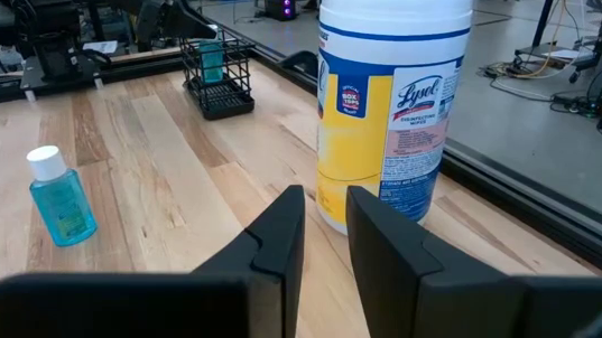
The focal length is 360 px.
The small blue bottle @ (57, 190) lands on which side, left or right, if the image is flipped top-to-bottom? Left.
Assuming x increases rightward, does the white cap @ (45, 158) have a smaller x-coordinate than the image's centre pixel? Yes.
Would the small blue bottle @ (57, 190) be cut away before the middle if you cropped the photo bit by bit from its left side? Yes.
